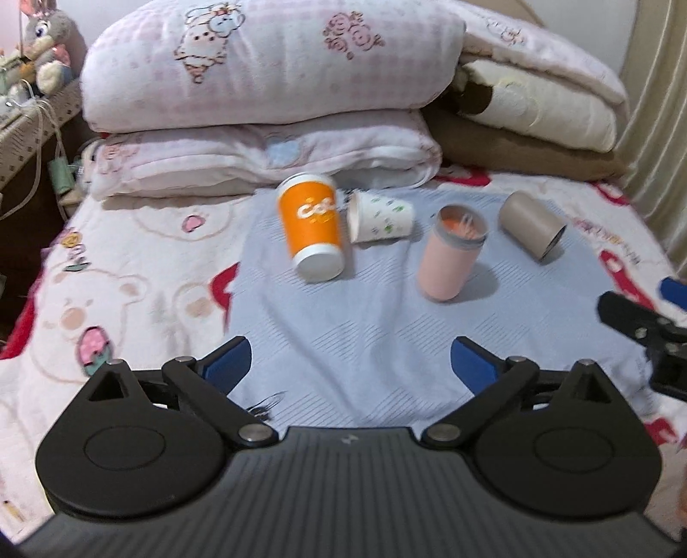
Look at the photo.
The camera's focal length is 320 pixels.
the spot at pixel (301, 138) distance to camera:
49.4 cm.
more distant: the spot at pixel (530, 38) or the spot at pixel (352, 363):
The spot at pixel (530, 38).
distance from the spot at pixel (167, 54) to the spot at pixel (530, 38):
71.0 cm.
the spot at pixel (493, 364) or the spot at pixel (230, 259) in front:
The spot at pixel (493, 364).
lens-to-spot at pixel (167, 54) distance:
33.5 cm.
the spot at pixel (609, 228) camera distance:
59.6 cm.
